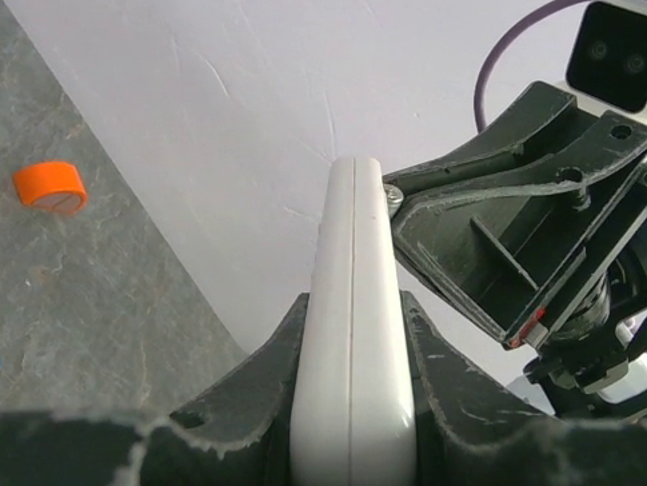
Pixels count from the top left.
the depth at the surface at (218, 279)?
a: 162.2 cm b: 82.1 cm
b
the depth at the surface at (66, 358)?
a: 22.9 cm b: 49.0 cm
b
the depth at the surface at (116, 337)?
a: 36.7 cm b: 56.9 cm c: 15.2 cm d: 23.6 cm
b
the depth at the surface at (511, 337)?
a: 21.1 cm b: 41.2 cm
a
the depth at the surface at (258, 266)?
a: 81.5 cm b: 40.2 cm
a
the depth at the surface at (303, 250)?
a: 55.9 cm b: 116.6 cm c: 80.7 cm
c
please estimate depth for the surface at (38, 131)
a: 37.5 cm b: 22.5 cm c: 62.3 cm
c
